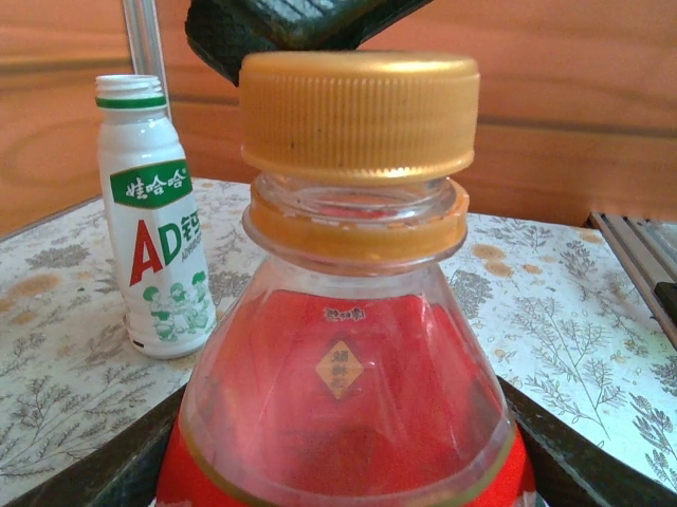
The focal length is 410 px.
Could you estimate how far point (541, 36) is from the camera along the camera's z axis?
0.530m

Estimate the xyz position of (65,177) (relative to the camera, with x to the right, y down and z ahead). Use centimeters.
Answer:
(-40.7, -11.1, 60.7)

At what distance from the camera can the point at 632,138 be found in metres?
0.555

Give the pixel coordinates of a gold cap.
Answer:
(360, 111)

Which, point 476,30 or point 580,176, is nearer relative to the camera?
point 476,30

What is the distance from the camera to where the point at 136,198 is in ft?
0.844

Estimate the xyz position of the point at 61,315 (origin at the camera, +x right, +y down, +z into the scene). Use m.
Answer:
(-0.246, 0.056, 0.363)

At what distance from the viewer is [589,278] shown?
0.446 m

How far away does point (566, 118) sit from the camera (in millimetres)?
564

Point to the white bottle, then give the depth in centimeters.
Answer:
[157, 222], 26.6 centimeters

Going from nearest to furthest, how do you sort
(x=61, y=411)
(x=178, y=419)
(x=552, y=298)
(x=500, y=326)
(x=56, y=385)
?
(x=178, y=419)
(x=61, y=411)
(x=56, y=385)
(x=500, y=326)
(x=552, y=298)

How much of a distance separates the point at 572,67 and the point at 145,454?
642 mm

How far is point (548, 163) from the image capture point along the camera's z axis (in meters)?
0.594

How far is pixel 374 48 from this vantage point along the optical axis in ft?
1.928

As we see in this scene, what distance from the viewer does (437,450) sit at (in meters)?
0.061

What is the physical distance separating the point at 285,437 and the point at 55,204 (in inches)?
26.88

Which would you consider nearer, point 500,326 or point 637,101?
point 500,326

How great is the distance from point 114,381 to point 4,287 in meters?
0.201

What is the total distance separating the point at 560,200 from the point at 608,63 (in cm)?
18.7

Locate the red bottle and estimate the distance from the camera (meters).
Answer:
[349,402], 0.063 meters
